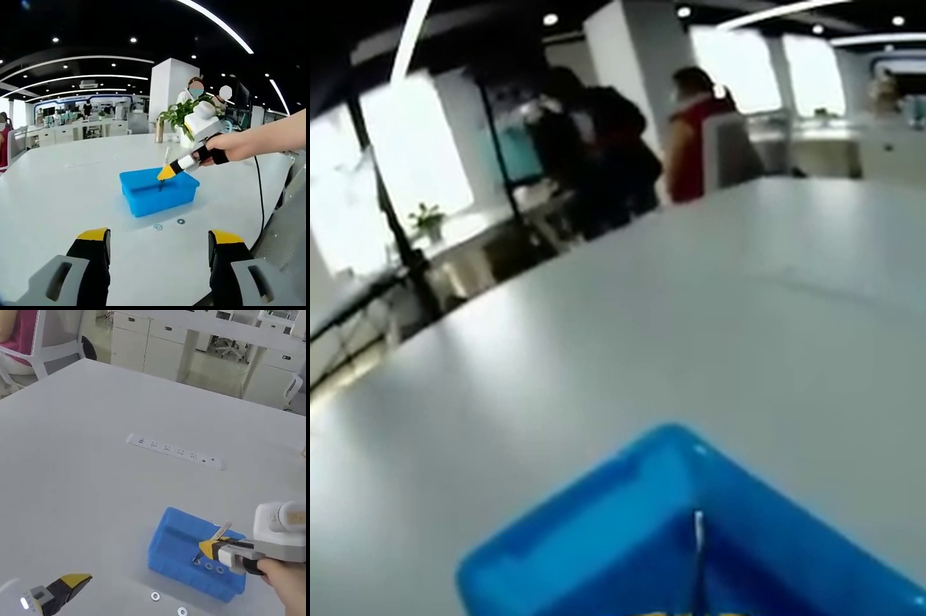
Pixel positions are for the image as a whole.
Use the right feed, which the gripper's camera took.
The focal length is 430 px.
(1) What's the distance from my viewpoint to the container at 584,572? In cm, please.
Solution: approx. 18 cm
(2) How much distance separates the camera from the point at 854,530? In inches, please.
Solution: approx. 6 in
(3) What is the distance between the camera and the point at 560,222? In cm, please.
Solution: approx. 235 cm
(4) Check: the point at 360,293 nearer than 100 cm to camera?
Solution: yes
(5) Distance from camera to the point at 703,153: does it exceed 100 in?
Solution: no
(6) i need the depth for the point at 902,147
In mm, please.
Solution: approx. 1938 mm
